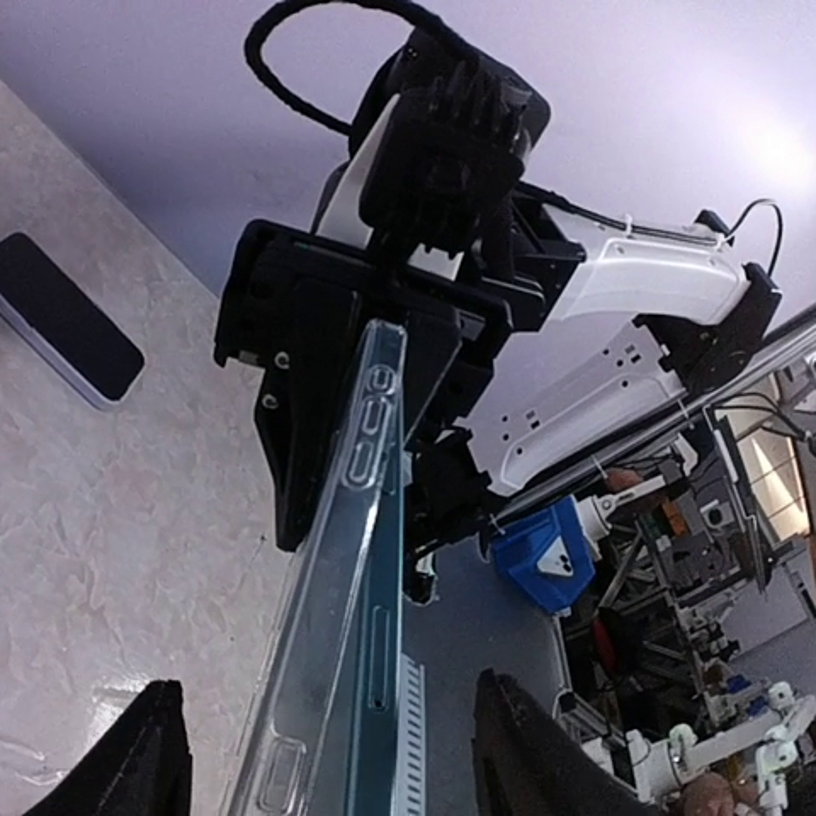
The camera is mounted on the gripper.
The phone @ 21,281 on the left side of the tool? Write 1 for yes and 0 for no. 1
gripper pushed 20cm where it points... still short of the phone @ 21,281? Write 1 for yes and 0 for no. 1
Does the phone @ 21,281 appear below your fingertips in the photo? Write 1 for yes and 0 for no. 0
